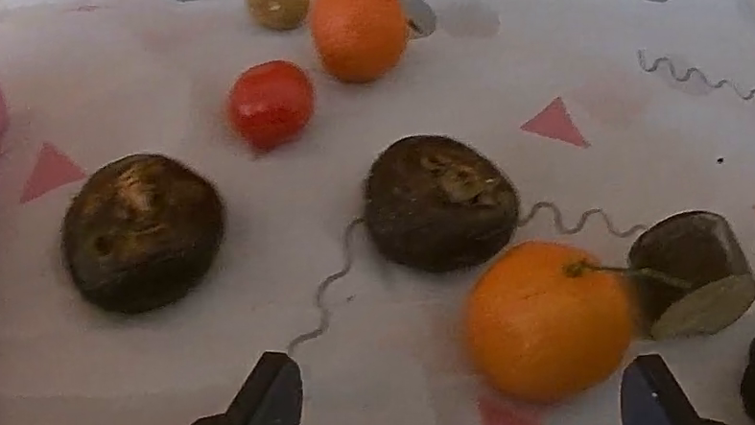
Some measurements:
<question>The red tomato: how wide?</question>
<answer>Roughly 0.029 m.</answer>
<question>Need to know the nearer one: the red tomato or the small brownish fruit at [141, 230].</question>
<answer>The small brownish fruit.</answer>
